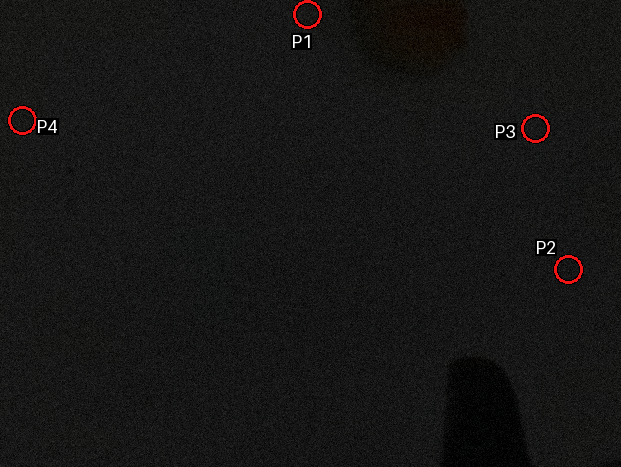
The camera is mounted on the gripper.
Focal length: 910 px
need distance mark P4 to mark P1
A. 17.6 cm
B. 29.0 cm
A
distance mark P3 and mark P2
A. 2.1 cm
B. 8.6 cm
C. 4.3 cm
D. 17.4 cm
B
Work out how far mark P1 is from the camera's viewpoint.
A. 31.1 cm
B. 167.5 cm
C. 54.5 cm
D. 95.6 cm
C
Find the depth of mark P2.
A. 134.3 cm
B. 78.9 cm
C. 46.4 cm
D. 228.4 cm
C
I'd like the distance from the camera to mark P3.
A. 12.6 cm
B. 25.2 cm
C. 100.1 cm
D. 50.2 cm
D
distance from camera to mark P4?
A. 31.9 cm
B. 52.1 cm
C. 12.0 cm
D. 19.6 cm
B
